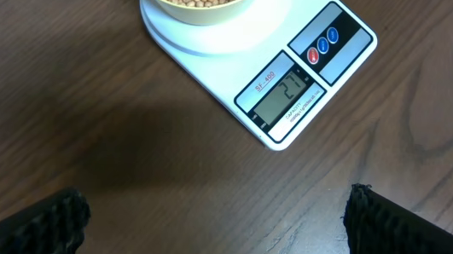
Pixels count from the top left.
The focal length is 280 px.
the scale at pixel (273,60) from gripper fingertips: 18.2 cm.
Aim at the bowl at pixel (217,13) image vertical direction: Up.
the display at pixel (285,94) L/R: Right.
